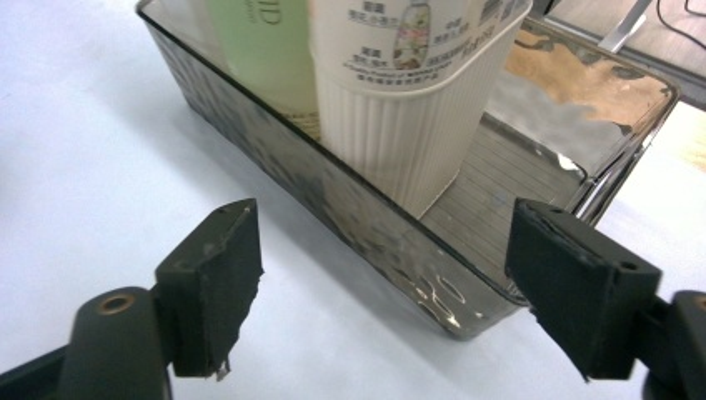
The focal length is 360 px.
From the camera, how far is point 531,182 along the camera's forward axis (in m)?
0.237

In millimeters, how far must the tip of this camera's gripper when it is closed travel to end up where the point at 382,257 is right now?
76

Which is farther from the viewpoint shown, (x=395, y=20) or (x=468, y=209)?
(x=468, y=209)

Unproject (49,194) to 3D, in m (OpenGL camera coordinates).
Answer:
(-0.197, 0.004, -0.234)

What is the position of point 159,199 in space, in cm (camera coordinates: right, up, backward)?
(-12.4, 0.0, -23.1)

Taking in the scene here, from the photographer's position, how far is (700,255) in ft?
0.694

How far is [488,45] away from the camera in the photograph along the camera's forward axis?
0.127 m

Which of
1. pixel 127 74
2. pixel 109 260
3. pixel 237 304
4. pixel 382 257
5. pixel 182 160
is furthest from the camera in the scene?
pixel 127 74

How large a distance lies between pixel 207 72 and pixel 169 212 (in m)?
0.092

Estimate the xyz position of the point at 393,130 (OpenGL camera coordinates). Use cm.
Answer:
(1.5, 2.4, -12.7)

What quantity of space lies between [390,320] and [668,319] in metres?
0.142

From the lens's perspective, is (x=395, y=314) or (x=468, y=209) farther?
(x=468, y=209)

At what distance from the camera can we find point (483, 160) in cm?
24.6

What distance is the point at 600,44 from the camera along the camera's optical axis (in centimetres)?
128.0

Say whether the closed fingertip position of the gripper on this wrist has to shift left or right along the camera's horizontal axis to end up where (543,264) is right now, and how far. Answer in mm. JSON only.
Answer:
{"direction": "right", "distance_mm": 35}

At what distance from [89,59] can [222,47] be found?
0.708ft

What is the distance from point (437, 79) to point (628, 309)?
7.7 cm

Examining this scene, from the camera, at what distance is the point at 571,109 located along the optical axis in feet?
0.733

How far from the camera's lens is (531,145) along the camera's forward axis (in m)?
0.253

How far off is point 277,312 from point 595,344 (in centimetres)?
15.6

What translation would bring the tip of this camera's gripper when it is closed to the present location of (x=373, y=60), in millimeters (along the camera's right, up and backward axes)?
(-3, 46, 10)

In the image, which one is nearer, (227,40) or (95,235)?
(227,40)

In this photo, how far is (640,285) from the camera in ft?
0.212

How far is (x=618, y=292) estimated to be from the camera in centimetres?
6.5

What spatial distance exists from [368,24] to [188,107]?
0.222 meters

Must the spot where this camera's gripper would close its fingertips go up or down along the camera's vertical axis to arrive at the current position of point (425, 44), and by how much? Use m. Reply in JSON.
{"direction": "up", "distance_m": 0.049}

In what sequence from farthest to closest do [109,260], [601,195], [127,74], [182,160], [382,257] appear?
[127,74]
[182,160]
[109,260]
[382,257]
[601,195]
